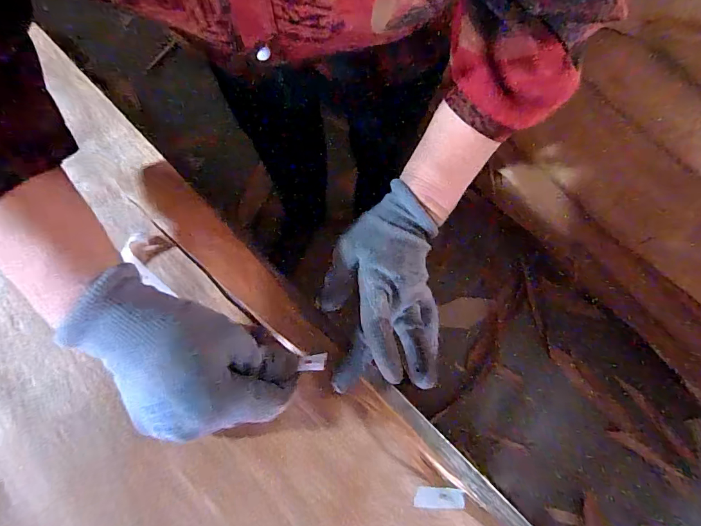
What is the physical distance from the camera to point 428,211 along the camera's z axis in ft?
1.03

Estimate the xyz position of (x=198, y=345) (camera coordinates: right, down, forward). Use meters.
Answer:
(-0.086, 0.047, 0.225)

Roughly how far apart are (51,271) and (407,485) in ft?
0.88

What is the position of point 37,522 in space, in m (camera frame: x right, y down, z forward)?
(-0.198, 0.165, 0.257)

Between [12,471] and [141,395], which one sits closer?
[141,395]

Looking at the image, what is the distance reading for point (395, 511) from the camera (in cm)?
27.6

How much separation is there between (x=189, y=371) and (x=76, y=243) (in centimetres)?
9.5

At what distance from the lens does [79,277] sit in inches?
8.38

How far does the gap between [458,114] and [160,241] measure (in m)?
0.27

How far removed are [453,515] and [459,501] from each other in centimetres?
1.0

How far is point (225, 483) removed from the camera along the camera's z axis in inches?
10.74

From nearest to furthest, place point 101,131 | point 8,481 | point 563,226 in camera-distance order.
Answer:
point 8,481
point 101,131
point 563,226

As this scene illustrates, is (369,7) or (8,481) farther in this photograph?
(8,481)

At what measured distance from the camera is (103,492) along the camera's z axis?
26.7 cm

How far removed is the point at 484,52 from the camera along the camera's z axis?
0.28 m

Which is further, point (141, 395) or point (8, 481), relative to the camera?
point (8, 481)

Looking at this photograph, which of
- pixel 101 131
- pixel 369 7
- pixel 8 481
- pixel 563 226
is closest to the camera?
pixel 369 7

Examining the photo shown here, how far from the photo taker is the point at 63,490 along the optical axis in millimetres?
264

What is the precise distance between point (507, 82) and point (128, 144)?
0.34m

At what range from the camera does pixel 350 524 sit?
26.8 centimetres

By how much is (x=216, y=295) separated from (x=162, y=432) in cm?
11.9

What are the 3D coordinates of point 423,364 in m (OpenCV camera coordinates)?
(0.054, 0.074, 0.279)

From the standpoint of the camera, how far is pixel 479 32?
0.905 feet
